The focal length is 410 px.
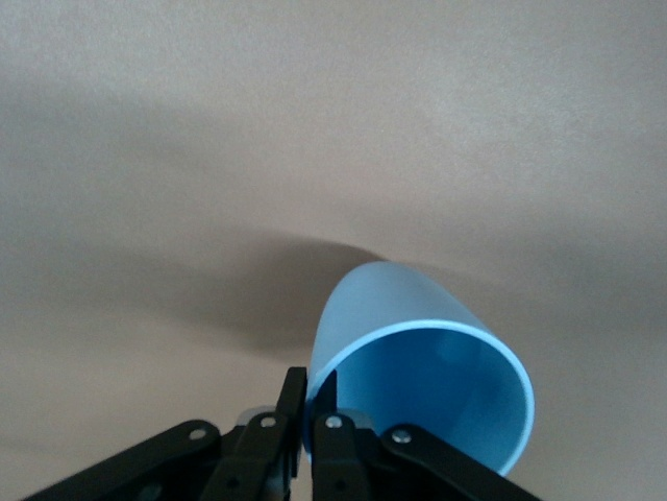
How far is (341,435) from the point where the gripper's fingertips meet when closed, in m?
0.054

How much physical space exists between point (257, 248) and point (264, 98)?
0.078 m

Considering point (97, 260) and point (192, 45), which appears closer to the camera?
point (192, 45)

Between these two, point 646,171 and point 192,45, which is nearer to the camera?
point 192,45

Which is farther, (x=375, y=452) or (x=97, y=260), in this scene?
(x=97, y=260)

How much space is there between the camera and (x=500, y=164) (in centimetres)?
21.3

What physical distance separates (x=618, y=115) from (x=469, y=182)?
0.271 ft

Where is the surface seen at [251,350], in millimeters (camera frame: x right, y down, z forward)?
(-51, 57, 242)

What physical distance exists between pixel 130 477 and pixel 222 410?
0.170 meters

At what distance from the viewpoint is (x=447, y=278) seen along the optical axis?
233mm

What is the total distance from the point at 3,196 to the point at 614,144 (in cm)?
32.2

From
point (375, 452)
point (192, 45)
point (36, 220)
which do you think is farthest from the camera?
point (36, 220)

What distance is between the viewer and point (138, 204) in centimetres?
21.2

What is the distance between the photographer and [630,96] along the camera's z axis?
204mm

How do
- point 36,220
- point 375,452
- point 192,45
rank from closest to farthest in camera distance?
point 375,452, point 192,45, point 36,220

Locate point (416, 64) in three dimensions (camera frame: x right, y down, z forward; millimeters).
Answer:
(39, -93, 196)

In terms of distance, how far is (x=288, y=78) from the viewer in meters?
0.195

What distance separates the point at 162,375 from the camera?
9.68 inches

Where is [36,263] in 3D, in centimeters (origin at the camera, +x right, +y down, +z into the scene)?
(-16.6, 0.5, 22.1)

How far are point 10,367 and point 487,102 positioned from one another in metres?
0.310

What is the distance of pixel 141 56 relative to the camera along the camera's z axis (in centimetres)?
19.0

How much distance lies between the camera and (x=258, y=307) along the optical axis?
0.766ft

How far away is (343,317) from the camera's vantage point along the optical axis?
15.1 centimetres

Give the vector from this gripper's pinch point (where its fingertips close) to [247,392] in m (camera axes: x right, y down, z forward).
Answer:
(-0.045, 0.024, 0.088)

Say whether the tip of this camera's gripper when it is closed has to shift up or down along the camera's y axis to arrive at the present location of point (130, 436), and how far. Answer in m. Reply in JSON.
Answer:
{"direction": "down", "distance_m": 0.056}

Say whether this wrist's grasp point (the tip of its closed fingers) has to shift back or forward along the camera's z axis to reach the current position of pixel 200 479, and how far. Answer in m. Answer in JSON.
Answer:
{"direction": "back", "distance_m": 0.057}

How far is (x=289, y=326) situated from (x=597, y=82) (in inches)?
8.18
